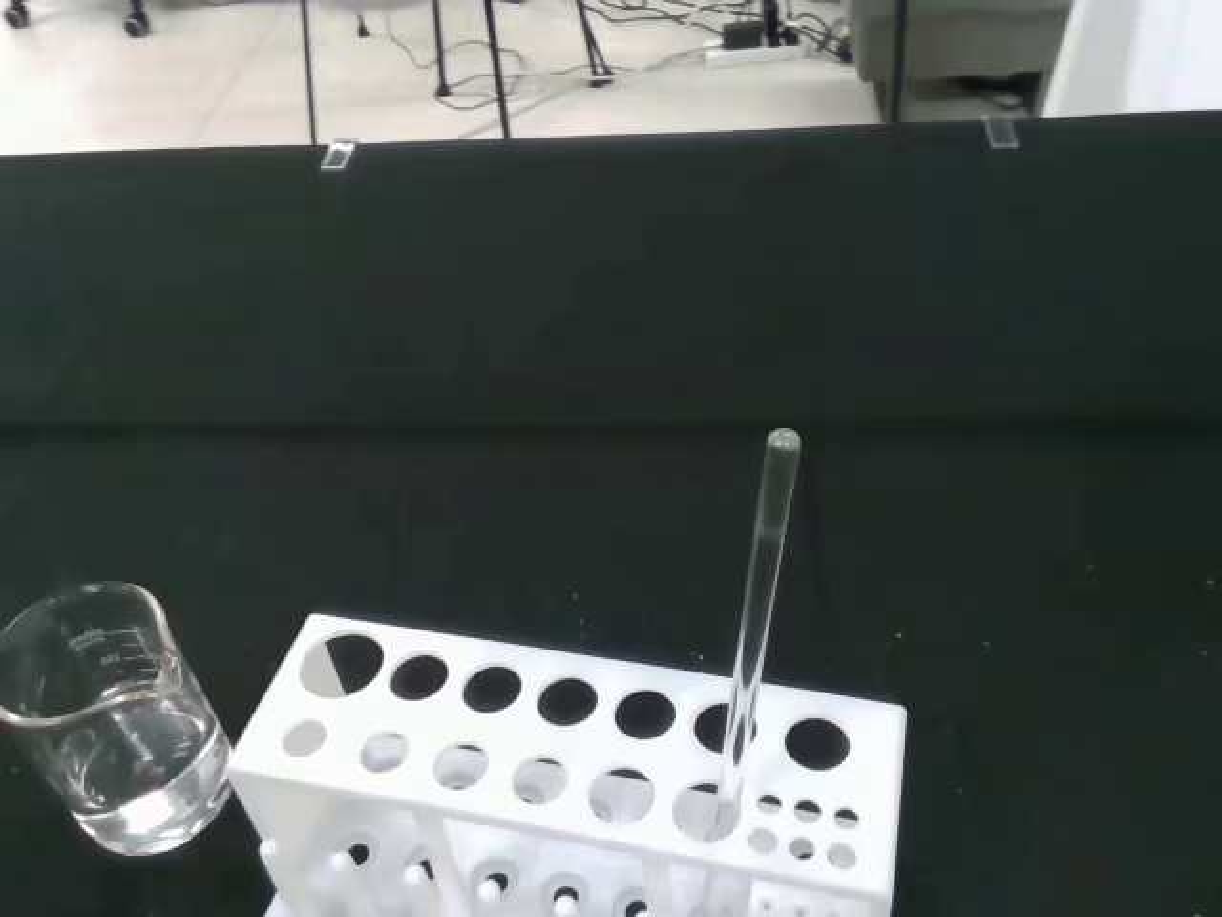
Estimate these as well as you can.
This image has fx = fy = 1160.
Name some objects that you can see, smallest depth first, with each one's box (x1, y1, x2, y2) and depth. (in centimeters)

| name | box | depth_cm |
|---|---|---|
| white test tube rack | [229, 615, 907, 917] | 40.8 |
| glass beaker | [0, 583, 229, 856] | 48.4 |
| white power strip | [705, 44, 808, 69] | 265.7 |
| black power adapter | [722, 19, 764, 50] | 268.2 |

